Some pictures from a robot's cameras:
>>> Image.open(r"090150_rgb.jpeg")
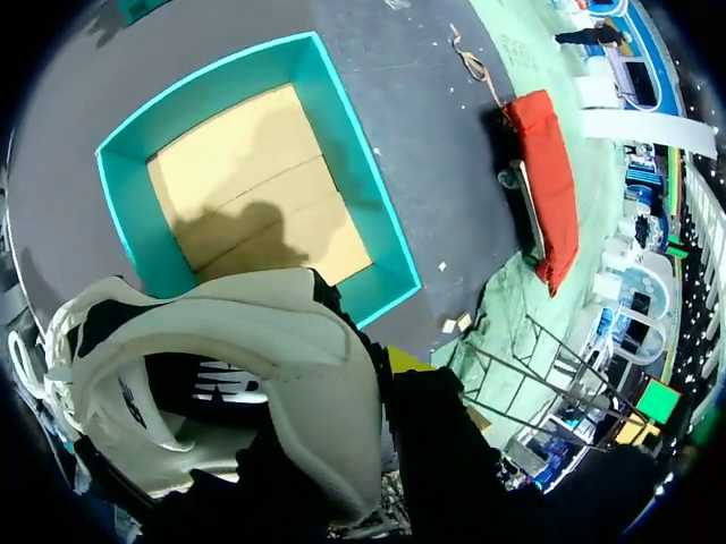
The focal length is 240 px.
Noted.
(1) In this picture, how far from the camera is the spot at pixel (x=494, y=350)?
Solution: 2.147 m
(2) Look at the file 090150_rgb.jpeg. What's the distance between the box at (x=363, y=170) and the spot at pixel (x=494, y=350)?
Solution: 2.521 m
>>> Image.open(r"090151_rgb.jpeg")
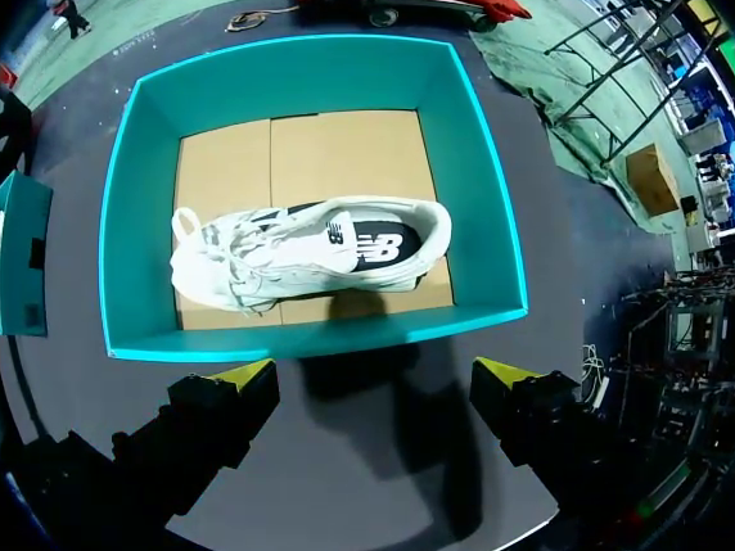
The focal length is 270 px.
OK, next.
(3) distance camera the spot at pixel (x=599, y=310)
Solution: 1.296 m
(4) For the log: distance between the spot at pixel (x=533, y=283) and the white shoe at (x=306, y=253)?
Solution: 0.334 m
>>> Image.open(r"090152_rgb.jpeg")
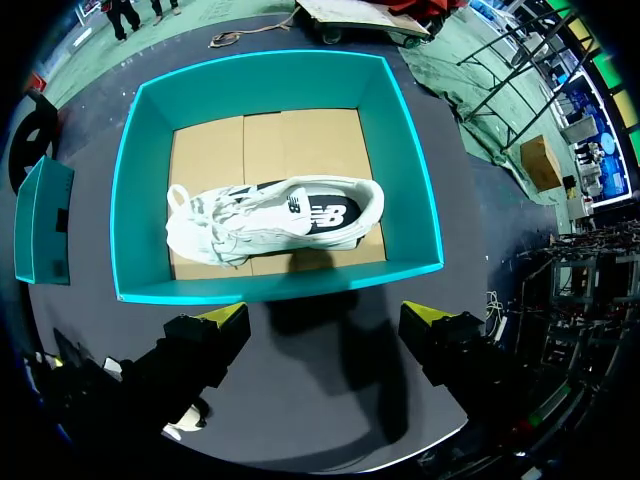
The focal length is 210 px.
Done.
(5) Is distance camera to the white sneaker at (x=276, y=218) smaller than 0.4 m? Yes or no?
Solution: Yes
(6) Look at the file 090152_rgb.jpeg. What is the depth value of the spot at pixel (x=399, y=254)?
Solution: 0.290 m
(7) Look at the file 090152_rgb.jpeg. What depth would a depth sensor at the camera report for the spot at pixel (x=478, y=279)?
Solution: 0.374 m
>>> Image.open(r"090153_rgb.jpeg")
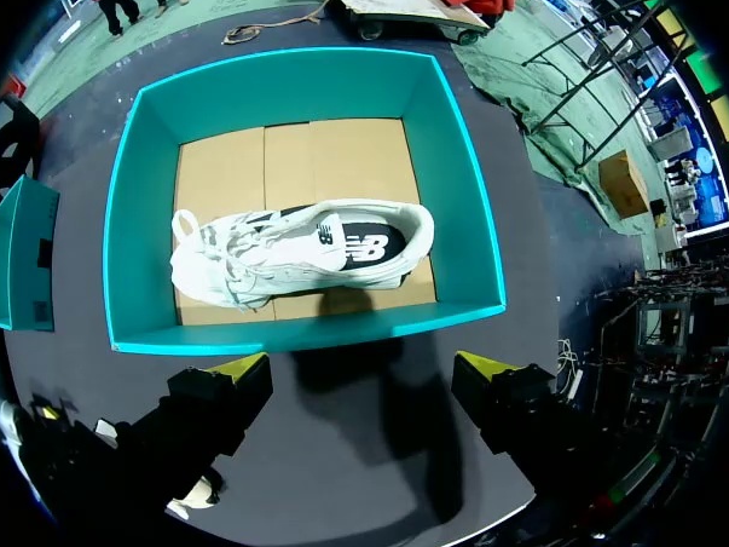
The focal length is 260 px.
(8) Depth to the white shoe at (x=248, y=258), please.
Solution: 0.222 m
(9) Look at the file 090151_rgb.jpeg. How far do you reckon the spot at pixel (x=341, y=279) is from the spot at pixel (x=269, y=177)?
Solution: 0.187 m
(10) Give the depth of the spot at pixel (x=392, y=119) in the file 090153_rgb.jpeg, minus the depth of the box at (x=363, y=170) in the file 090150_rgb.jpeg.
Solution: 0.077 m
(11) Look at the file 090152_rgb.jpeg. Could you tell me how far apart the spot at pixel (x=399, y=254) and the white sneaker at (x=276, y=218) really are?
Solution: 0.178 m
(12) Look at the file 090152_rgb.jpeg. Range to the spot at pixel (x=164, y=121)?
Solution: 0.253 m
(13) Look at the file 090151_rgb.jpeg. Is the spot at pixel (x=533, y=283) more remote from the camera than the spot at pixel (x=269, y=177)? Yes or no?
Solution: Yes
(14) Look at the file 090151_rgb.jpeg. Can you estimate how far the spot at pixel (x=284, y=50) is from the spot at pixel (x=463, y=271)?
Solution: 0.319 m
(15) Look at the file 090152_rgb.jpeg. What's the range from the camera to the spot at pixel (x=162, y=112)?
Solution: 0.236 m
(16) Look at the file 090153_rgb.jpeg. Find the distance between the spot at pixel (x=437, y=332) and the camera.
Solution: 0.338 m
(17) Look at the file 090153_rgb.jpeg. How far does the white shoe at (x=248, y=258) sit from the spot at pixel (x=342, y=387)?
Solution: 0.201 m
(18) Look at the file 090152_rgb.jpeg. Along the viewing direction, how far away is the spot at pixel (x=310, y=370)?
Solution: 0.297 m
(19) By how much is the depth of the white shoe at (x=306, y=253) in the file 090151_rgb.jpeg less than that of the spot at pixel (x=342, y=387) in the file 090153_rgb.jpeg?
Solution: 0.084 m
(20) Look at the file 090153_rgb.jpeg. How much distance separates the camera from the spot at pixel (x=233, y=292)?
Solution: 0.233 m
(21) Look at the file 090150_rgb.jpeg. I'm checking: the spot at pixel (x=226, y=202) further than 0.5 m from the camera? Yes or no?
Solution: No
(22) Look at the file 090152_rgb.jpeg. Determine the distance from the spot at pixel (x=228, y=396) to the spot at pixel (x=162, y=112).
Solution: 0.509 m
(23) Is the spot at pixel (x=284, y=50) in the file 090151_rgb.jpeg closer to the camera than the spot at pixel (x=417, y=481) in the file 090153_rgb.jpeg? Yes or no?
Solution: Yes
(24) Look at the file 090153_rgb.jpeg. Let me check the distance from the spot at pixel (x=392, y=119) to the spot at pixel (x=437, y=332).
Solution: 0.326 m
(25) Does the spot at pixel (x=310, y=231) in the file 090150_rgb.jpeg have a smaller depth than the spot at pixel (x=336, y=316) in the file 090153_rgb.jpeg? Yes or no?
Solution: No
